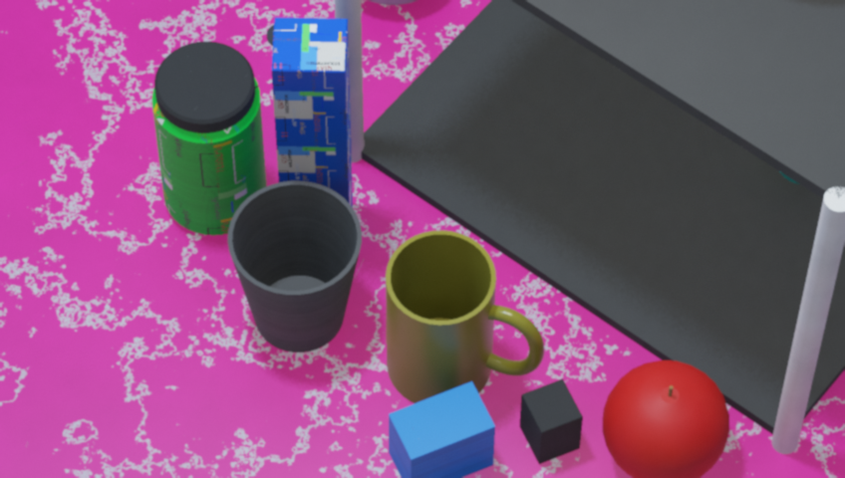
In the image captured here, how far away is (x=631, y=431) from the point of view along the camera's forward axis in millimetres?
1939

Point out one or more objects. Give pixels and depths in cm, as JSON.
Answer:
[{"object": "block", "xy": [550, 421], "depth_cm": 196.4}]

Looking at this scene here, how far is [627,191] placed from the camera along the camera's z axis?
2096 mm

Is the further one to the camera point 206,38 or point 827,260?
point 206,38

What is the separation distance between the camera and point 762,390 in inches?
79.36

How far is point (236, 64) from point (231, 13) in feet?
0.649

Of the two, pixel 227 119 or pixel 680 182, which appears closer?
pixel 227 119

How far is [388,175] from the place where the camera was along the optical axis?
2.111 metres

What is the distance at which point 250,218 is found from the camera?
1.998m

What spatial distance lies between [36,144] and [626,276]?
0.416 m

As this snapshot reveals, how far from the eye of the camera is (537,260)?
2.067 m

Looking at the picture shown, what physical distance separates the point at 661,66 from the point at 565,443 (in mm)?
301

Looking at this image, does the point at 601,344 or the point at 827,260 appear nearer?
the point at 827,260

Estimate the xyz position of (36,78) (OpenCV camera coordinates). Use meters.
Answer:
(-0.269, -0.112, 2.154)

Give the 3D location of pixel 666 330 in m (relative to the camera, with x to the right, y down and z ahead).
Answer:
(0.161, 0.060, 2.039)

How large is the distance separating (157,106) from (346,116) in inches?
5.24

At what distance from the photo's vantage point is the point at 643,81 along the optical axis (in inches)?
71.03

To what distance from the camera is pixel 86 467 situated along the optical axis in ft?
6.543
